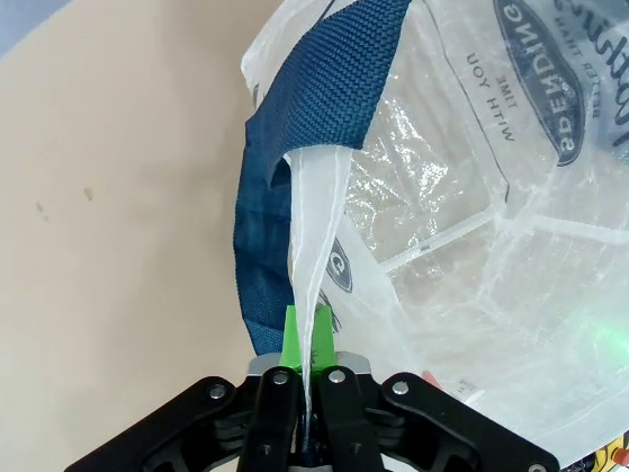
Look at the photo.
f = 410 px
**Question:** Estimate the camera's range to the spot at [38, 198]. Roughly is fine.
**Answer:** About 34 centimetres.

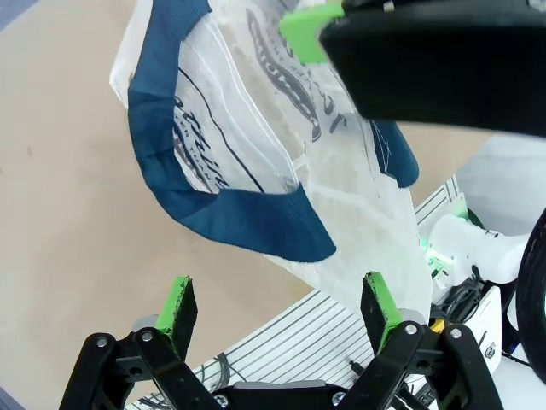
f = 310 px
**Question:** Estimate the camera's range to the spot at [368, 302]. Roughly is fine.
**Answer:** About 13 centimetres.

